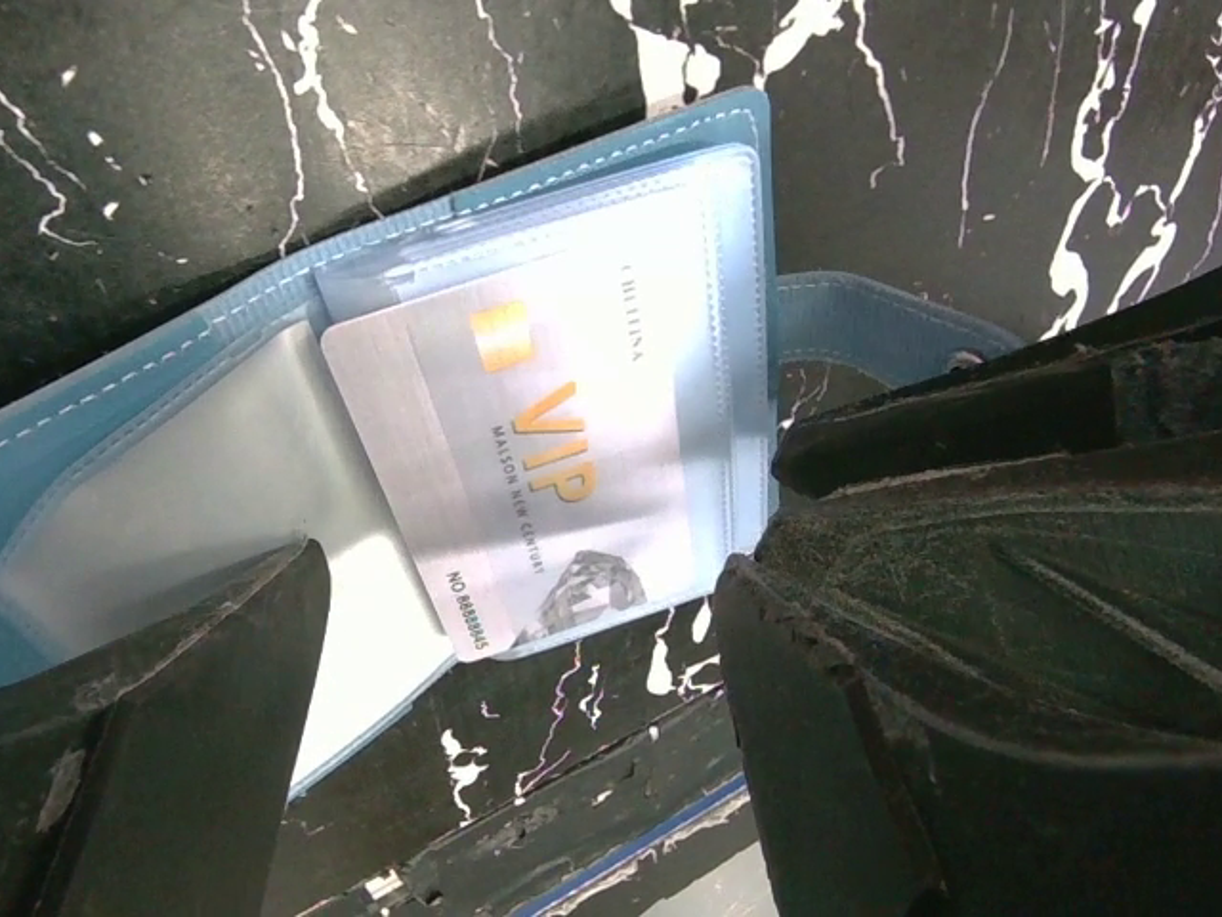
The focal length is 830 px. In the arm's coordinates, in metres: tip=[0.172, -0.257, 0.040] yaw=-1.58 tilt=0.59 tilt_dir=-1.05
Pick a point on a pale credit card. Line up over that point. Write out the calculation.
Pale credit card: at (505, 373)
Spot straight below the gripper: (485, 531)
Error right in the picture: about 0.004 m
Error up in the picture: about 0.033 m
Picture right, in the arm's axes = (cos(yaw), sin(yaw)) = (cos(-1.58), sin(-1.58)) = (-0.009, -1.000)
Picture up, in the arm's axes = (-sin(yaw), cos(yaw)) = (1.000, -0.009)
Move = error right * picture right + error up * picture up = 0.004 * (-0.009, -1.000) + 0.033 * (1.000, -0.009) = (0.033, -0.004) m
Target = tip + move = (0.172, -0.257) + (0.033, -0.004) = (0.205, -0.261) m
Length of the move = sqrt(0.033^2 + (-0.004)^2) = 0.033 m
Lined up already (within 0.02 m)? 0.033 >= 0.02, so no
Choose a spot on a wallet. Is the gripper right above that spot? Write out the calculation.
Wallet: at (50, 530)
Spot straight below the gripper: (485, 531)
Error right in the picture: about -0.068 m
Error up in the picture: about 0.024 m
Picture right, in the arm's axes = (cos(yaw), sin(yaw)) = (cos(-1.58), sin(-1.58)) = (-0.009, -1.000)
Picture up, in the arm's axes = (-sin(yaw), cos(yaw)) = (1.000, -0.009)
Move = error right * picture right + error up * picture up = -0.068 * (-0.009, -1.000) + 0.024 * (1.000, -0.009) = (0.025, 0.068) m
Target = tip + move = (0.172, -0.257) + (0.025, 0.068) = (0.197, -0.189) m
Length of the move = sqrt(0.025^2 + 0.068^2) = 0.072 m
Lined up (within 0.02 m)? 0.072 >= 0.02, so no
